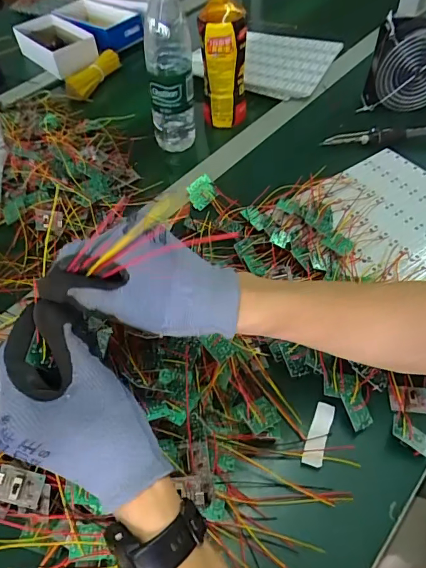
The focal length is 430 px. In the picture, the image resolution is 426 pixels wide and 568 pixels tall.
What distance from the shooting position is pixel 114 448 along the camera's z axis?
0.26m

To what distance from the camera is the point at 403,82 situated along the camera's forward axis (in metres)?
0.71

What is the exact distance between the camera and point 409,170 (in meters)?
0.64

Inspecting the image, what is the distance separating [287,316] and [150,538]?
17.7cm

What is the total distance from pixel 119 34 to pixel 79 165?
1.473ft

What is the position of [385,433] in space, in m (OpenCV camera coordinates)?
(0.158, 0.138, 0.397)

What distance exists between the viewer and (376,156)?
0.66 metres

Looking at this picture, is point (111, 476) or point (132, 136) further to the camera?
point (132, 136)

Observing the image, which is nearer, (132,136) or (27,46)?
(132,136)

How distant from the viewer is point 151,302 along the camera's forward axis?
0.945 ft

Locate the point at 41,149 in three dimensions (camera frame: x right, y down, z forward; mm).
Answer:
(-253, -196, 646)

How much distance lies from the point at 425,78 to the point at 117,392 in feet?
2.29

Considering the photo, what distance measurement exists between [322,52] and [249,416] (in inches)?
30.57

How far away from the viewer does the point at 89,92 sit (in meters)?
0.82

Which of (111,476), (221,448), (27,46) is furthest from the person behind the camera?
(27,46)

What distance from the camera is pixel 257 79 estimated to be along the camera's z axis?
802mm

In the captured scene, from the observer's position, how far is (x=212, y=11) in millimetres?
660

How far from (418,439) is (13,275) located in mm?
479

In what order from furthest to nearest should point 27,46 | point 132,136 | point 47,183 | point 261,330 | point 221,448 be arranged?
point 27,46, point 132,136, point 47,183, point 221,448, point 261,330

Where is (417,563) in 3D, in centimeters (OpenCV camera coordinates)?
(20.4, 27.9, 42.4)

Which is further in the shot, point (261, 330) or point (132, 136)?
point (132, 136)

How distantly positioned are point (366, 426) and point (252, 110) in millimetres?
556

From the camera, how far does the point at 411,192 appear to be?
61.1 centimetres
